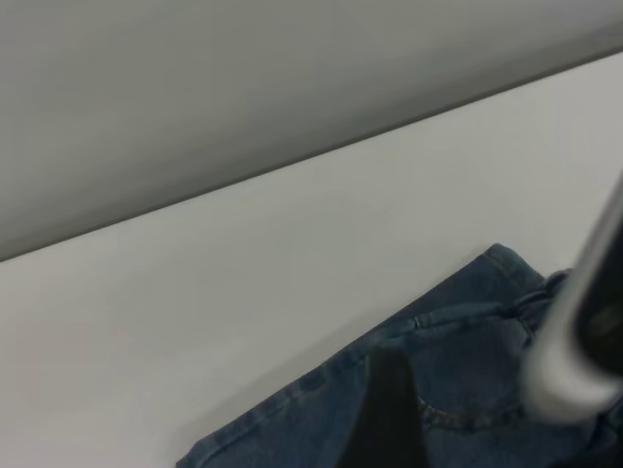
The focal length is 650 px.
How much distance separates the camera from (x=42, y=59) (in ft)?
1.311

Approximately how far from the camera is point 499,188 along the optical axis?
0.457 meters

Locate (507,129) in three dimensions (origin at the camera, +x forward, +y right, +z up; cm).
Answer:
(48.1, 14.3, 7.6)

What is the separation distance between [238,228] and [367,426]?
1.165ft

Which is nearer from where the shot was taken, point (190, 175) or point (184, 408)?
point (184, 408)

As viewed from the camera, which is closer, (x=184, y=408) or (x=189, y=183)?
(x=184, y=408)

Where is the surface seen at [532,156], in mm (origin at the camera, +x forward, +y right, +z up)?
(467, 157, 55)

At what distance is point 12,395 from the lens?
37.2cm

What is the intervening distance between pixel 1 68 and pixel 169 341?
189 millimetres

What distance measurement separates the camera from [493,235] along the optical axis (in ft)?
1.442

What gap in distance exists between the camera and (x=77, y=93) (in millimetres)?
430

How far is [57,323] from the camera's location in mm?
400

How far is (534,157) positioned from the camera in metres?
0.466

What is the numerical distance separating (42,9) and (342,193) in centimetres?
21.7

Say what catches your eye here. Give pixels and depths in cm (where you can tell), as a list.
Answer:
- pale wall (239,75): 47.4 cm
- pants (443,385)

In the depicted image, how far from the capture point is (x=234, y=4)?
1.385 ft

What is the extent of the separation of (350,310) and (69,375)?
16.9 cm
